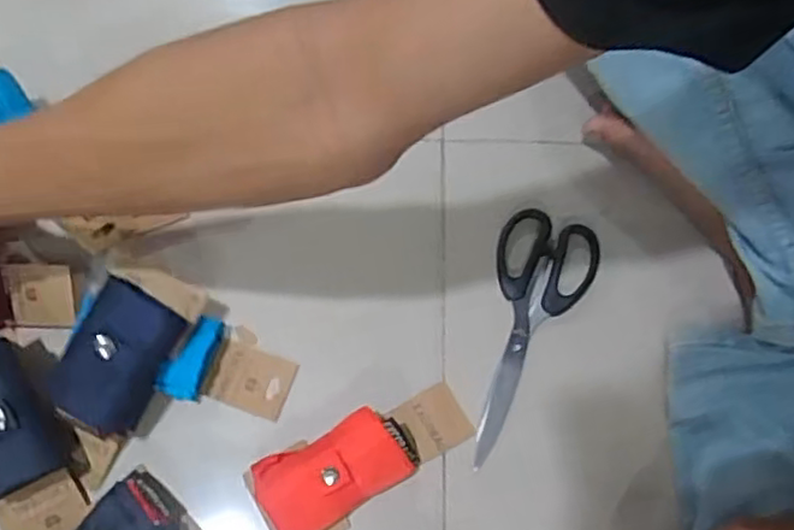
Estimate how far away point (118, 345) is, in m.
0.467
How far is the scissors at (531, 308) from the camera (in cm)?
53.4
